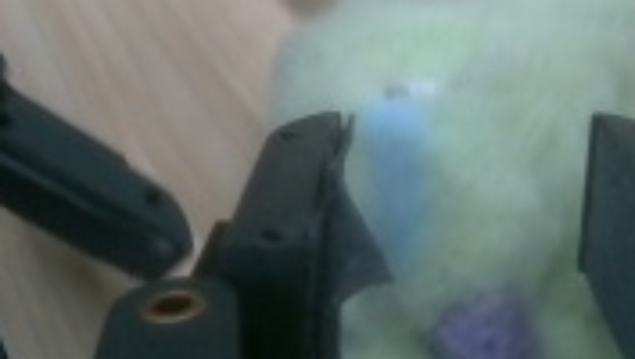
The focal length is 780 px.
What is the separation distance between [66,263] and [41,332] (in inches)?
0.63

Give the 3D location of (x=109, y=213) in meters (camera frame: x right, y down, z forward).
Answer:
(-0.036, 0.006, 0.140)

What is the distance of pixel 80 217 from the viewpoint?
143 millimetres

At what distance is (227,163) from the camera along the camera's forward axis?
18.6 centimetres

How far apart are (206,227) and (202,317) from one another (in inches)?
4.47

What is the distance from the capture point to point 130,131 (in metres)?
0.200

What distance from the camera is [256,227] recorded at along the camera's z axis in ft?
0.246

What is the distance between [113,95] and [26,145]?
7.4cm

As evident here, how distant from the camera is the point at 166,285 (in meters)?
0.072

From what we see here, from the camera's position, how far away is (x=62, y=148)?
0.138 meters

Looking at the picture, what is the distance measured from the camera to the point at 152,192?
0.143m

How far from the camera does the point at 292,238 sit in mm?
72

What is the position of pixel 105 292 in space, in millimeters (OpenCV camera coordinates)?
(-47, 25, 181)

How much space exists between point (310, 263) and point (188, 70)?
138mm

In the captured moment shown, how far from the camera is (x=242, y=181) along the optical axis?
0.182 metres

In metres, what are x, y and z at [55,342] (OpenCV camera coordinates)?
(-0.057, 0.036, 0.180)
